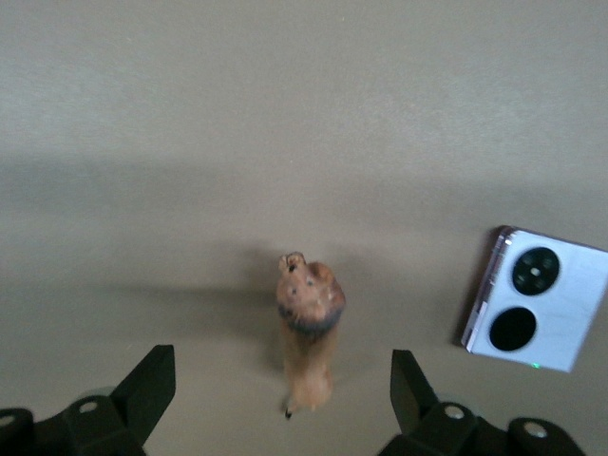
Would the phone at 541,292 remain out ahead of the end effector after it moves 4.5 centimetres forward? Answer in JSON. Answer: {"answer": true}
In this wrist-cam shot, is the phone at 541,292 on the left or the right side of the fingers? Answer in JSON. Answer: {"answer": "right"}
